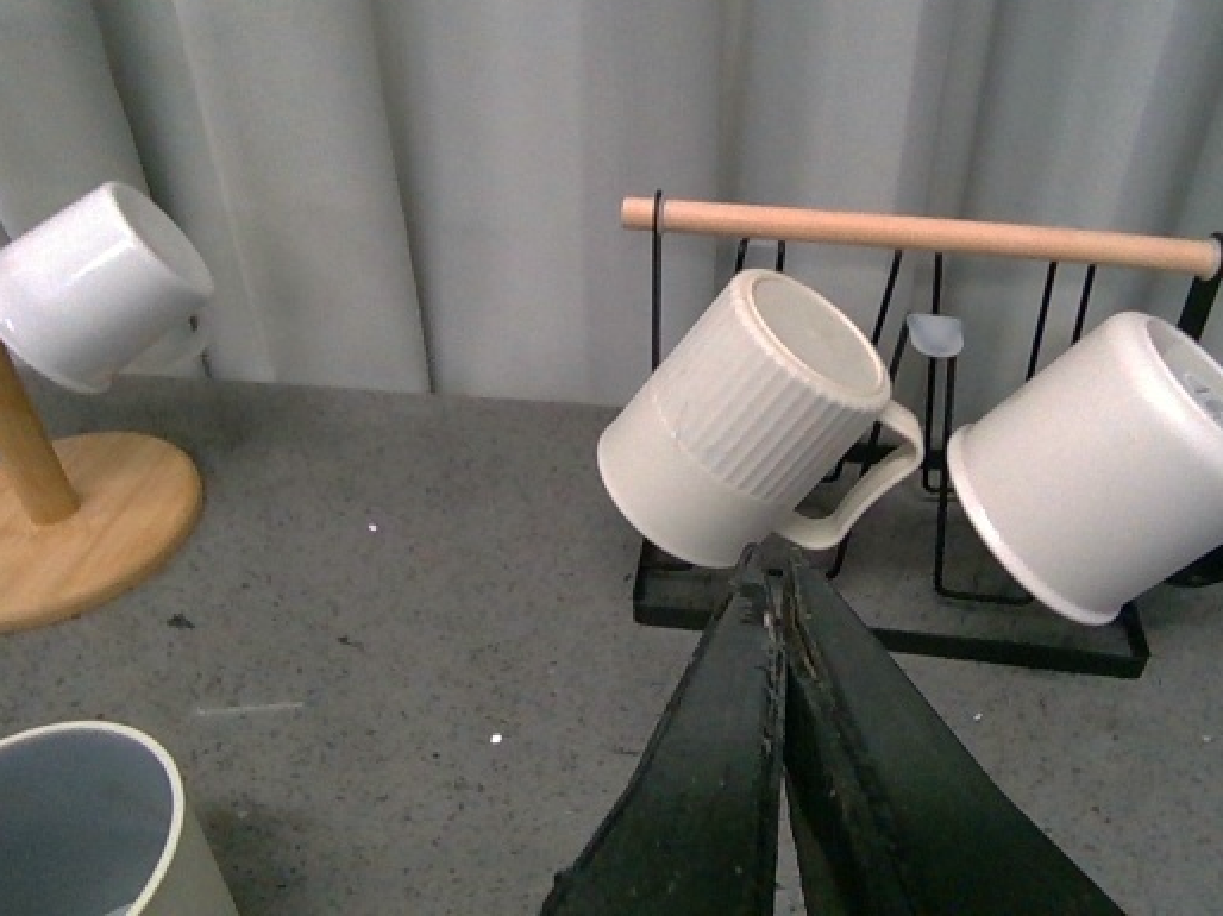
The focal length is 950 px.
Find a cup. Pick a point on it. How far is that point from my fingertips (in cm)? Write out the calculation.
Where the fingertips would meet: at (747, 569), depth ≈ 10.0 cm
Cup: at (774, 381), depth ≈ 33.3 cm
Forward = object depth - fingertip depth = 33.3 - 10.0 = 23.3 cm
Right of the fingertips ≈ 2.8 cm
Down from the fingertips ≈ -1.4 cm
Distance = sqrt(forward^2 + right^2 + down^2) = sqrt(23.3^2 + 2.8^2 + (-1.4)^2) = 23.5 cm
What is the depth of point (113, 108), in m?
0.494
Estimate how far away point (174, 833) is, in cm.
24.2
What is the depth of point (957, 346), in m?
0.344
